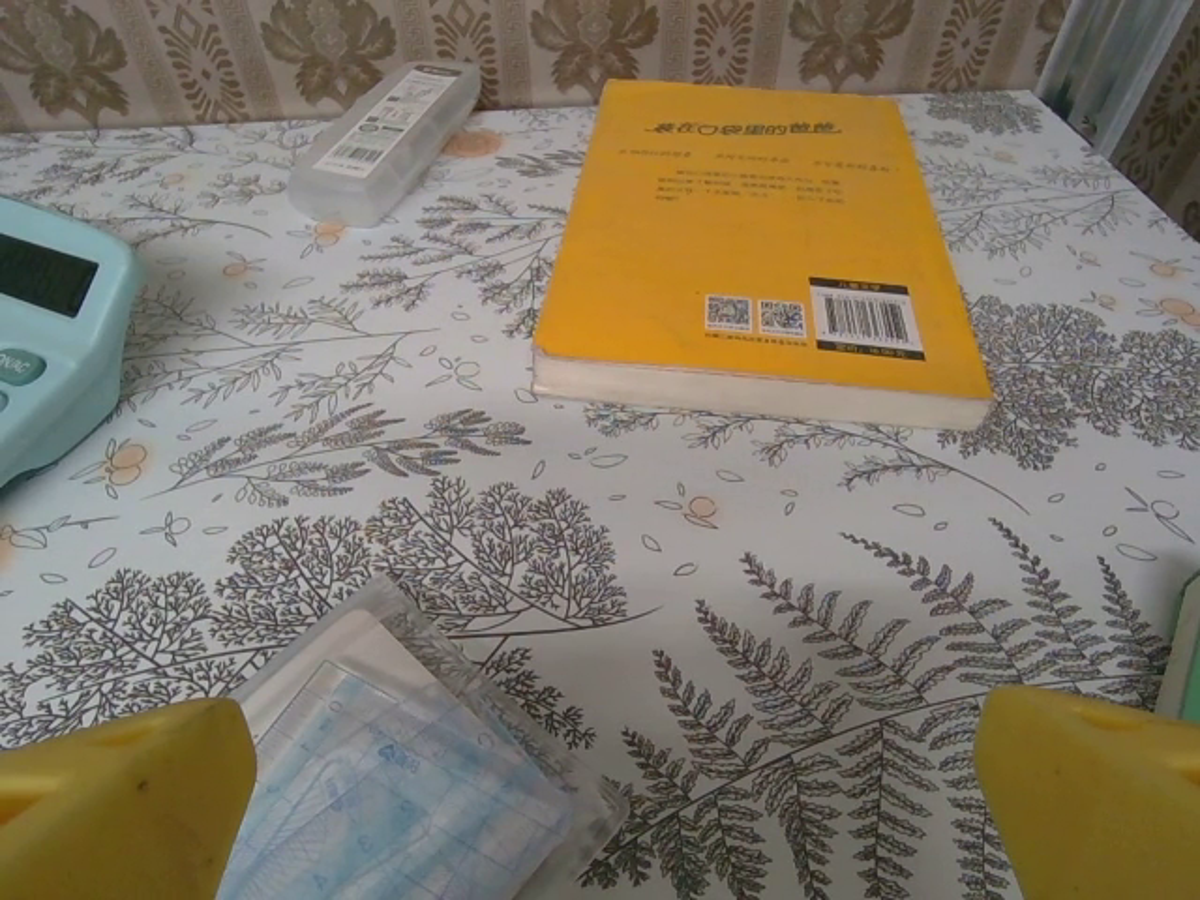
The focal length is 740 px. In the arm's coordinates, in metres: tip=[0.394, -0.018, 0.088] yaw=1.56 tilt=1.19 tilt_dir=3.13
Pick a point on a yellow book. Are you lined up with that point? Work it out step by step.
Yellow book: pixel (750, 225)
Where the gripper would land if lowered vertically: (617, 877)
Gap right in the picture ≈ 0.057 m
Gap up in the picture ≈ 0.213 m
Picture right, in the arm's axes = (cos(yaw), sin(yaw)) = (cos(1.56), sin(1.56)) = (0.011, 1.000)
Picture up, in the arm's axes = (-sin(yaw), cos(yaw)) = (-1.000, 0.011)
Move = gap right · picture right + gap up · picture up = 0.057 · (0.011, 1.000) + 0.213 · (-1.000, 0.011) = (-0.212, 0.059) m
New position = tip + move = (0.394, -0.018) + (-0.212, 0.059) = (0.182, 0.041) m
Distance to move = √((-0.212)² + 0.059²) = 0.220 m
Lined up (within 0.02 m)? 0.220 ≥ 0.02, so no
